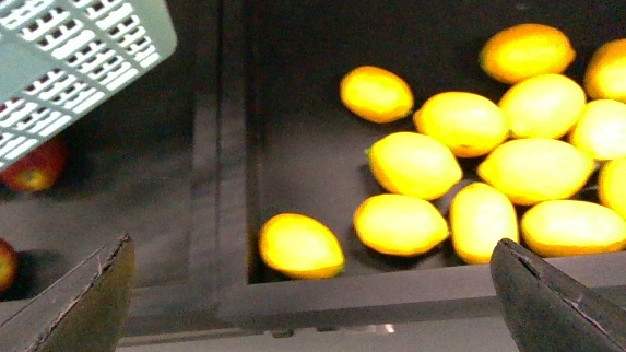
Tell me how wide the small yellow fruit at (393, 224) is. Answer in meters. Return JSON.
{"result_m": 0.054}
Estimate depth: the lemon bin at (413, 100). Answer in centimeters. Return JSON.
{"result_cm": 48.6}
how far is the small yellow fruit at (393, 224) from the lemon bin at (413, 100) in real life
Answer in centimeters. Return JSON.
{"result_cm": 16.6}
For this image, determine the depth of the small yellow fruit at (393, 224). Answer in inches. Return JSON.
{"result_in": 15.2}
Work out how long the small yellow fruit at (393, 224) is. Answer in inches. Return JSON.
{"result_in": 3.3}
